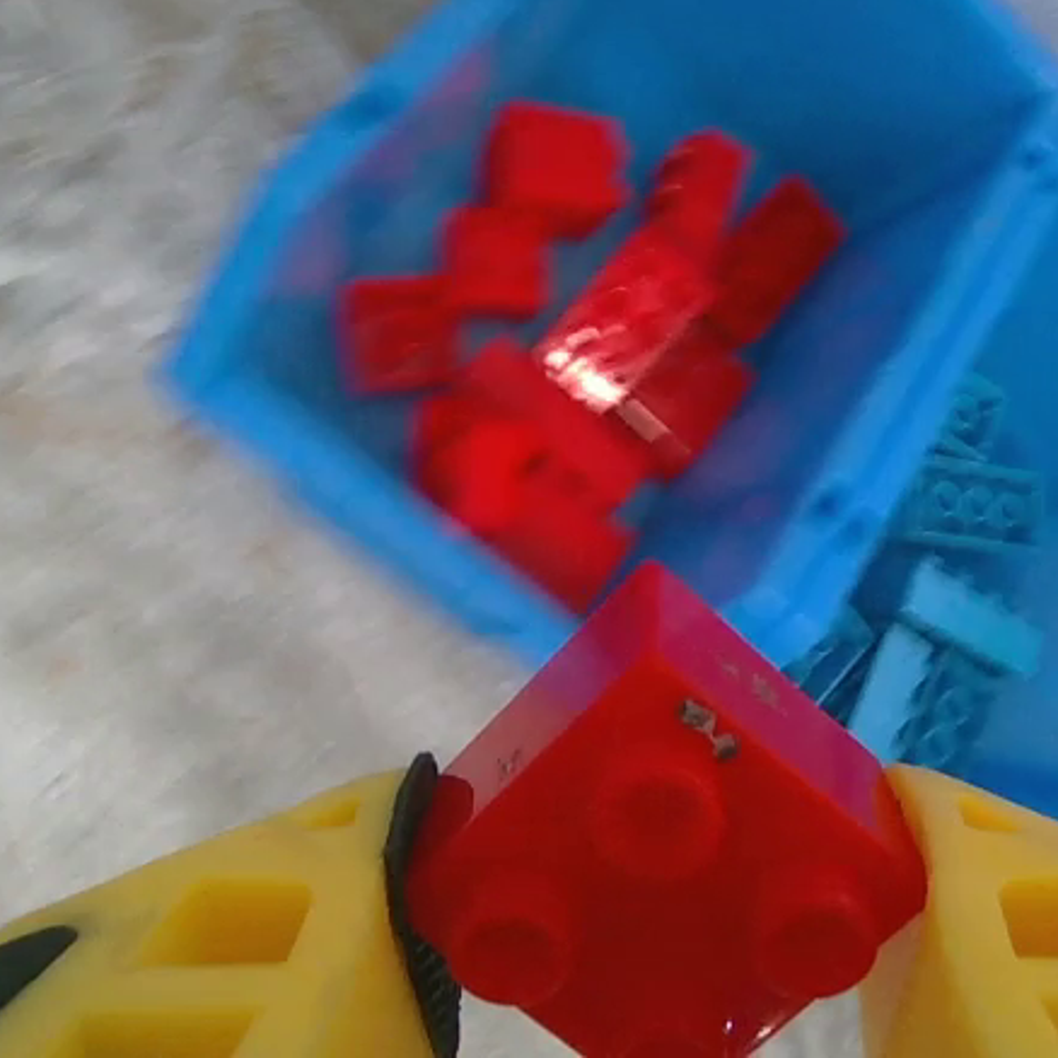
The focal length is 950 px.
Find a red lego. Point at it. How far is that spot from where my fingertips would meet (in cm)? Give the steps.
Where the fingertips would meet: at (650, 836), depth ≈ 9.3 cm
Red lego: at (665, 858), depth ≈ 7.1 cm
Ahead = object depth - fingertip depth = 7.1 - 9.3 = -2.2 cm
Right of the fingertips ≈ 0.1 cm
Down from the fingertips ≈ -0.7 cm
Distance = √(ahead² + right² + down²) = √((-2.2)² + 0.1² + (-0.7)²) = 2.3 cm
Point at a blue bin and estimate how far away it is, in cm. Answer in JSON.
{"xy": [815, 30], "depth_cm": 31.9}
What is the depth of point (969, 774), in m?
0.34
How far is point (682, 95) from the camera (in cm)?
36.7
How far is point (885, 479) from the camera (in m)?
0.24
